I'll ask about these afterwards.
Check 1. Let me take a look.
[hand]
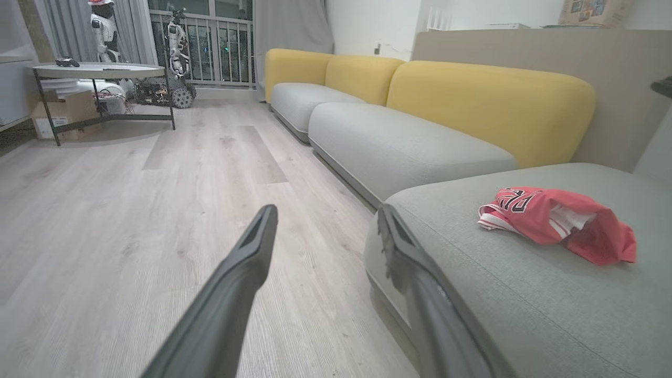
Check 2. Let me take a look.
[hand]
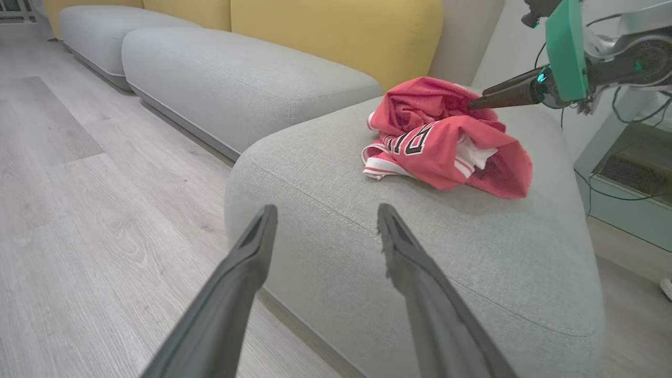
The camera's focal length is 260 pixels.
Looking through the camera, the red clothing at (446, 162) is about 0.30 m away.
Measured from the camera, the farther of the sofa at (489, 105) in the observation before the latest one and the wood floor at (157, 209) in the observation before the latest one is the sofa.
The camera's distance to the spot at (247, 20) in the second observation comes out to 1.45 m.
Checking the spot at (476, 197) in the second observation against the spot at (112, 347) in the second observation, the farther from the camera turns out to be the spot at (112, 347) in the second observation.
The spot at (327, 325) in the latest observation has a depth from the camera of 0.38 m.
